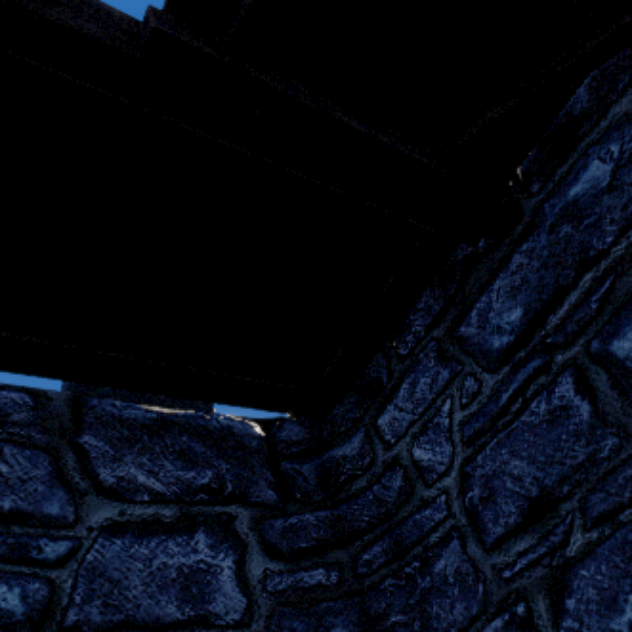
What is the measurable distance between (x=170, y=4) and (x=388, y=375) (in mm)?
2054

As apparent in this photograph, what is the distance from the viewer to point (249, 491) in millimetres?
3434

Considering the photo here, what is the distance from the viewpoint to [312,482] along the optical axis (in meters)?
3.59

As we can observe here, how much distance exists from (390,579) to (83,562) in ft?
4.77

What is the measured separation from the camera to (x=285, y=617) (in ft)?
9.59

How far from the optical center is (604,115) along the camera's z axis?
2603 mm

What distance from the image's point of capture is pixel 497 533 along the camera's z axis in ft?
8.32

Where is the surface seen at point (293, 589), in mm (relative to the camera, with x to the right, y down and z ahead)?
(-105, 1430, 3069)

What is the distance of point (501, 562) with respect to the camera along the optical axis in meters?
2.48

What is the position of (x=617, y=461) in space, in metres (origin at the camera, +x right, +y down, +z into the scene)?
(1.15, 0.55, 2.13)

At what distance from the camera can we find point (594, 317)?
7.81ft

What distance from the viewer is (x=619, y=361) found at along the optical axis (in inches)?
87.8

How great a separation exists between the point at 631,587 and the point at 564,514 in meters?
0.38

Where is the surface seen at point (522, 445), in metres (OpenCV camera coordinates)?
(0.92, 0.58, 2.54)

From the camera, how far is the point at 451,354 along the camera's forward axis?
10.1 ft
